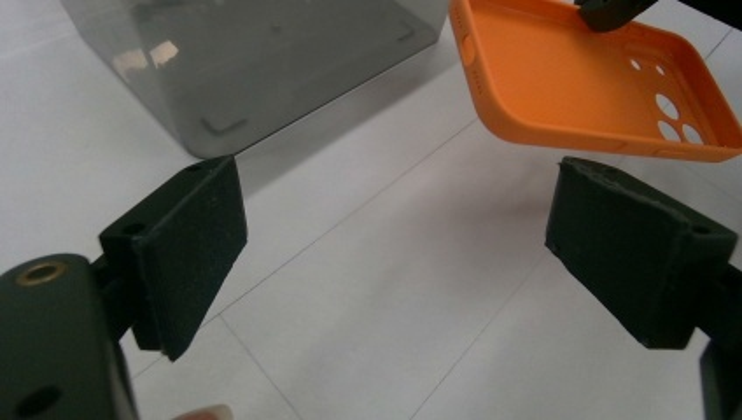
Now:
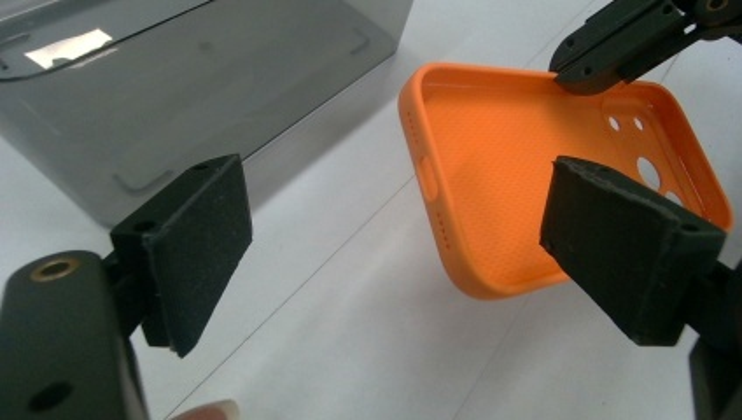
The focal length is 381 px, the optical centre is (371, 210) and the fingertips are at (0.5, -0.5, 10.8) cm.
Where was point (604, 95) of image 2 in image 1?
[625, 37]
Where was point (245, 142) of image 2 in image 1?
[312, 97]
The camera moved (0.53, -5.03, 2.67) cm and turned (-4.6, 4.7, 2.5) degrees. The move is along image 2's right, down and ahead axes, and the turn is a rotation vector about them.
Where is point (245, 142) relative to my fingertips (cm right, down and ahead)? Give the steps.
In image 1: (312, 97)
Lens distortion: small
Without the rotation = (312, 97) rotated by (4.6, -4.7, -2.5) degrees = (272, 64)
Shift in y = 64 - 142 = -78 px
Pixels from centre = 64 - 210 = -146 px
Depth = (focal length · move down - pixels from centre · move ahead) / shift = (381 · (-5.03) - (-146) · 2.67) / (-78) = (-1916.43 - (-389.82)) / (-78) = -1526.61 / (-78) = 19.6 cm
Right of the camera = (x - centre x) · depth / focal length = (245 - 371) · 19.6 / 381 = -6.5 cm
Down from the camera = (y - centre y) · depth / focal length = (142 - 210) · 19.6 / 381 = -3.5 cm
From the fingertips = (right, down, depth) - fingertips = (-6.5, -3.5, 19.6) - (0.5, -0.5, 10.8) = (-7.0, -3.0, 8.8) cm
Between the fingers? no
